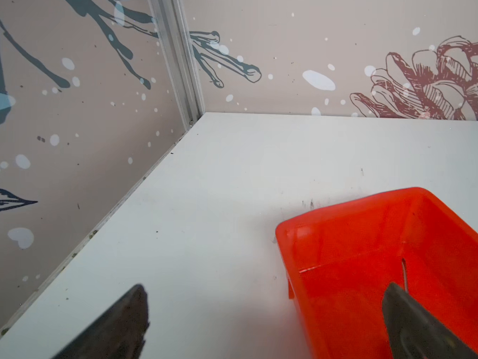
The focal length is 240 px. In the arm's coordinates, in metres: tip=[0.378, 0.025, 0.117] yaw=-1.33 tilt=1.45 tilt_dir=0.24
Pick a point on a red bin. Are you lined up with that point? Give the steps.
Red bin: pixel (347, 245)
Spot straight below the gripper: below the image
Gap right in the image: about 0.069 m
Gap up in the image: about 0.081 m
Image right, in the arm's axes = (cos(yaw), sin(yaw)) = (cos(-1.33), sin(-1.33)) = (0.238, -0.971)
Image up, in the arm's axes = (-sin(yaw), cos(yaw)) = (0.971, 0.238)
Move = gap right * image right + gap up * image up = 0.069 * (0.238, -0.971) + 0.081 * (0.971, 0.238) = (0.095, -0.048) m
Target = tip + move = (0.378, 0.025) + (0.095, -0.048) = (0.473, -0.023) m
Length of the move = sqrt(0.095^2 + (-0.048)^2) = 0.106 m
Lined up (within 0.02 m)? 0.106 >= 0.02, so no
